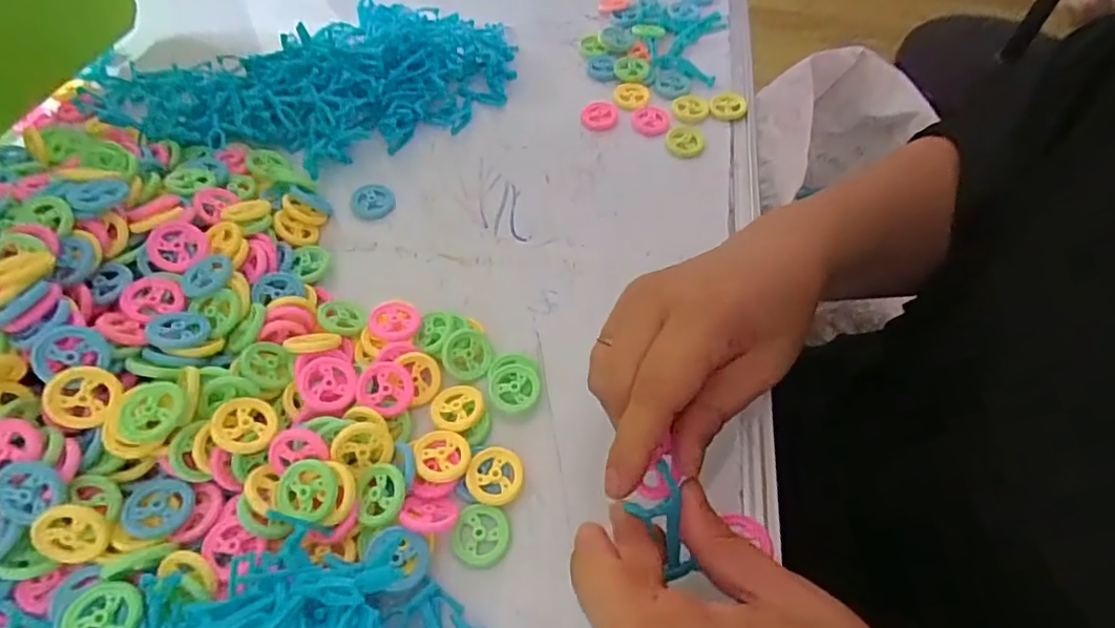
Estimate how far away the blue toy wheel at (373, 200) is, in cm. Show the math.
Opposite edges: (350, 202), (396, 202)
Real span ≈ 3.3 cm
Span in pixels = 396 - 350 = 46 px
Focal length ≈ 590 px
Distance = focal length × real span / span in pixels = 590 × 3.3 / 46 = 42.3 cm
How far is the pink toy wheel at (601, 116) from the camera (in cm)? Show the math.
Opposite edges: (580, 116), (619, 116)
Real span ≈ 3.1 cm
Span in pixels = 619 - 580 = 39 px
Distance = focal length × real span / span in pixels = 590 × 3.1 / 39 = 46.9 cm
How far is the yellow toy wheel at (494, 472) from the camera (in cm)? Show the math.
Opposite edges: (464, 476), (524, 476)
Real span ≈ 3.1 cm
Span in pixels = 524 - 464 = 60 px
Distance = focal length × real span / span in pixels = 590 × 3.1 / 60 = 30.5 cm
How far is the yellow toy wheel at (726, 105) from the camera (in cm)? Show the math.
Opposite edges: (708, 106), (749, 106)
Real span ≈ 3.3 cm
Span in pixels = 749 - 708 = 41 px
Distance = focal length × real span / span in pixels = 590 × 3.3 / 41 = 47.5 cm
